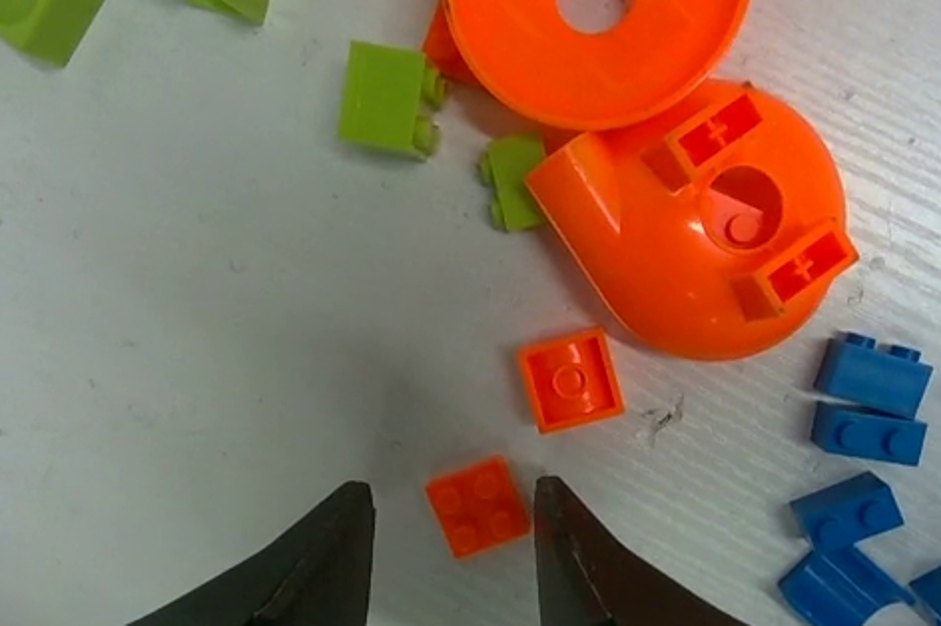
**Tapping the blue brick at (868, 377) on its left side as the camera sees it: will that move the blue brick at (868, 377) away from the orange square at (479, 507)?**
Yes.

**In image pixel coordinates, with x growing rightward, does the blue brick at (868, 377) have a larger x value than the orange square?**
Yes.

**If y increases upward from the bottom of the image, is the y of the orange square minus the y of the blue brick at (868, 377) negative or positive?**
Negative.

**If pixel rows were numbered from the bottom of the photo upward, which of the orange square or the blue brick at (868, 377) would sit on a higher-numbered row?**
The blue brick.

